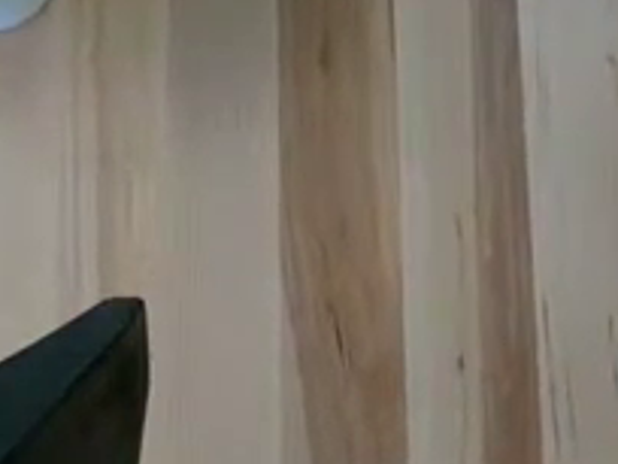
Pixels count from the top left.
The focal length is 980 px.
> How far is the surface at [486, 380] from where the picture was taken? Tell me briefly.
The depth is 331 mm.
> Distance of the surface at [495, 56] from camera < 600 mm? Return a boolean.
True
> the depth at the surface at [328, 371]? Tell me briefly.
I'd say 345 mm.
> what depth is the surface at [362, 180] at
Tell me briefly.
Its depth is about 351 mm.
